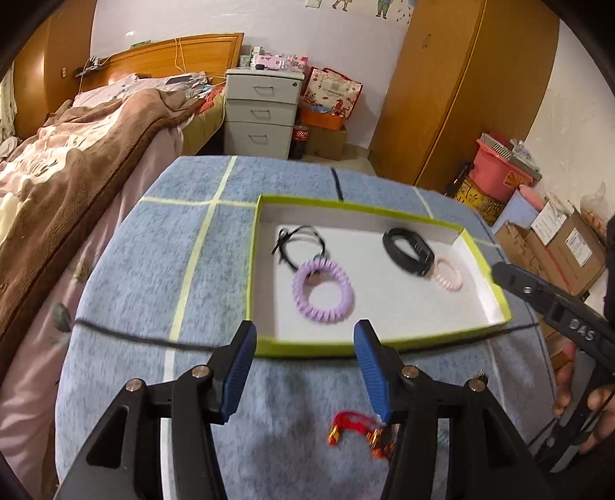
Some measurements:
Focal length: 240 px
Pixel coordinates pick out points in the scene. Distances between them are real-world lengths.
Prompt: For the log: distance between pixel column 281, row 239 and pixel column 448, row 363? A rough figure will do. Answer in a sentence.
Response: Pixel column 281, row 239 and pixel column 448, row 363 sit about 20 cm from each other.

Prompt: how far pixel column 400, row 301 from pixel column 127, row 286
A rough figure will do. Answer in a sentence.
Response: As the crow flies, pixel column 400, row 301 to pixel column 127, row 286 is 25 cm.

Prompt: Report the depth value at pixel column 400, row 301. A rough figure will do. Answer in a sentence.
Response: The camera depth at pixel column 400, row 301 is 21 cm.

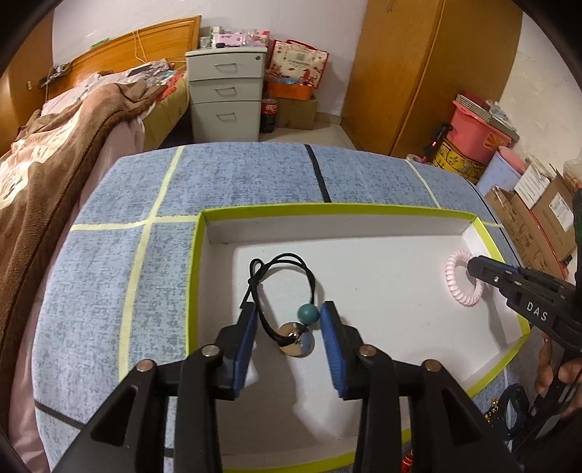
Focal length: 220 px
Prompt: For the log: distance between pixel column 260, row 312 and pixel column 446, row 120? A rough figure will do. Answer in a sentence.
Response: Pixel column 260, row 312 and pixel column 446, row 120 sit about 114 cm from each other.

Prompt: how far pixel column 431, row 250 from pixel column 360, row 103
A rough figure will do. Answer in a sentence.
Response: As the crow flies, pixel column 431, row 250 to pixel column 360, row 103 is 135 cm.

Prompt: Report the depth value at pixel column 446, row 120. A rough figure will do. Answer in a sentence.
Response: The camera depth at pixel column 446, row 120 is 70 cm.

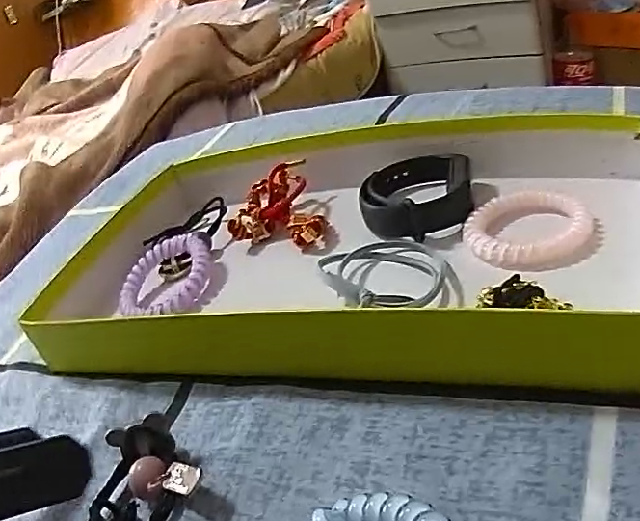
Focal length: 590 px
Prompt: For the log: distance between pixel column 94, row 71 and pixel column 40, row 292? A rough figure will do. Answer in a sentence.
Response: Pixel column 94, row 71 and pixel column 40, row 292 sit about 179 cm from each other.

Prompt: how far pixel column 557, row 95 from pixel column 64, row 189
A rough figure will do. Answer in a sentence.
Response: As the crow flies, pixel column 557, row 95 to pixel column 64, row 189 is 67 cm.

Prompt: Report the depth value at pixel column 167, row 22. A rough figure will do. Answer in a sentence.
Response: The camera depth at pixel column 167, row 22 is 178 cm.

